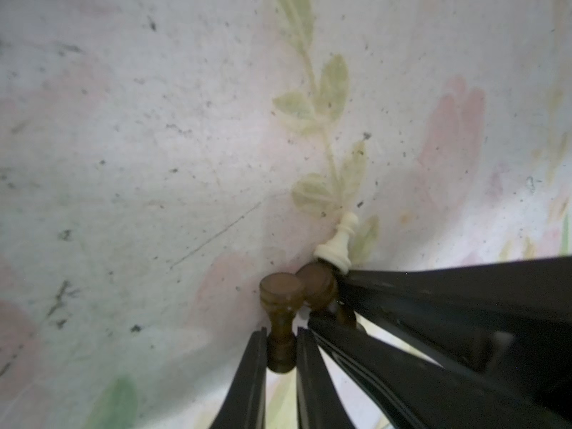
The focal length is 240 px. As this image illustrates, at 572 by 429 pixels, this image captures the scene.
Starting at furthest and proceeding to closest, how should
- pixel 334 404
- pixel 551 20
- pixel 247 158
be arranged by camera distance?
pixel 551 20, pixel 247 158, pixel 334 404

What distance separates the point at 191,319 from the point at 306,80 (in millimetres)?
94

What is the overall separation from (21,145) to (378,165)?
4.86 inches

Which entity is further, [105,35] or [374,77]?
[374,77]

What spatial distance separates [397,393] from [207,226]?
7.3 centimetres

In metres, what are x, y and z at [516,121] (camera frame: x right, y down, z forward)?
(0.149, -0.056, 0.157)

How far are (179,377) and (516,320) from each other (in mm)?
111

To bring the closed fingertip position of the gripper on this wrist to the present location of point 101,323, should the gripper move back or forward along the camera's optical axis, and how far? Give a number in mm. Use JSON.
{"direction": "back", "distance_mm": 20}

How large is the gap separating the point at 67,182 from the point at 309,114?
0.080 m

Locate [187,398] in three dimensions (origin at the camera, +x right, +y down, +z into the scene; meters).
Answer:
(-0.039, 0.067, 0.095)

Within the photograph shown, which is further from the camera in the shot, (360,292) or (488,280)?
(360,292)

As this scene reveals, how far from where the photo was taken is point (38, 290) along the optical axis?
0.221 feet

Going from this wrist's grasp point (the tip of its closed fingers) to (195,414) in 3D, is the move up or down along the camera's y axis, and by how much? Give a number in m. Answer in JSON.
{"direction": "down", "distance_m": 0.027}

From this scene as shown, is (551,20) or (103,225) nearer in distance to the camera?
(103,225)

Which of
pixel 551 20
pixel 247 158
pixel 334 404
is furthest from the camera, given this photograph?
pixel 551 20

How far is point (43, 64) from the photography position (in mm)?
58

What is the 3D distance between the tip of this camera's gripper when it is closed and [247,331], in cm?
1.5

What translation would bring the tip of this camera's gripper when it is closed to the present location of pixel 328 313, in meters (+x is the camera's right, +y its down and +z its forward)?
(0.019, -0.010, 0.005)

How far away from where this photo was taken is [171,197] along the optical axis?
0.255ft

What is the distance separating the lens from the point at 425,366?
0.067 metres

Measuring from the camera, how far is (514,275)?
0.072 m

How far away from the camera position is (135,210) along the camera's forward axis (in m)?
0.074

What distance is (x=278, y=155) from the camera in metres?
0.091

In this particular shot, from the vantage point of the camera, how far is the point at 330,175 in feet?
0.337

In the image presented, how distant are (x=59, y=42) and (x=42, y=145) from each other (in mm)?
25

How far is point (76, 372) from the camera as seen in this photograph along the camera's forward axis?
76 millimetres

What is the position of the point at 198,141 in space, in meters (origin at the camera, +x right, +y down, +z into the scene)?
(-0.029, -0.022, 0.077)
